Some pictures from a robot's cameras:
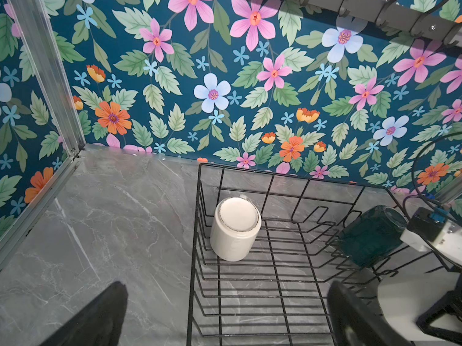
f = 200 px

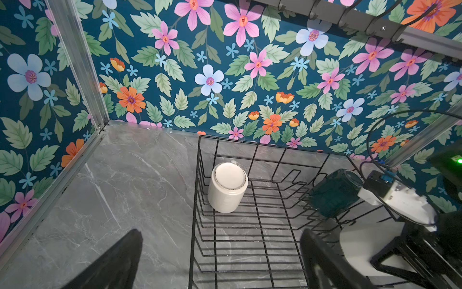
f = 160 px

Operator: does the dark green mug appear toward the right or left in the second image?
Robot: right
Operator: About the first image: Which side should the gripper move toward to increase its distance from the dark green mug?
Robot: left
